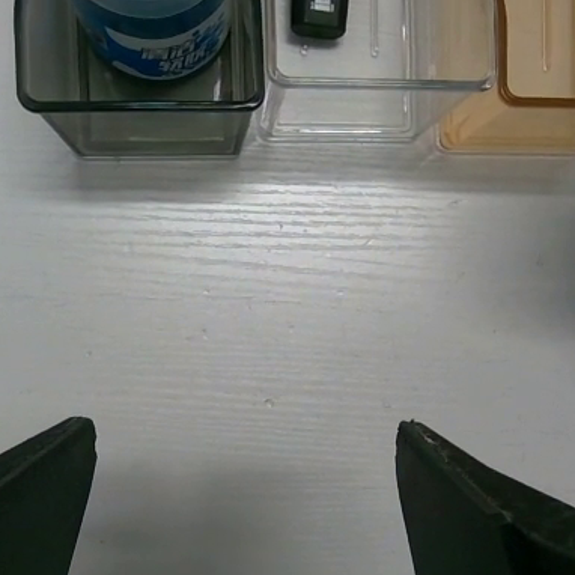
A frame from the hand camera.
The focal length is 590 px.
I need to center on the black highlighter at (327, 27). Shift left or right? Right
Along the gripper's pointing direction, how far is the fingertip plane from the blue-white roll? 14.3 cm
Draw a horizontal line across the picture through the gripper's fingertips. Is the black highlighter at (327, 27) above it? Yes
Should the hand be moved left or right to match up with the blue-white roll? Left
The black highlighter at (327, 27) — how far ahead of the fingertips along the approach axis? 18.6 cm
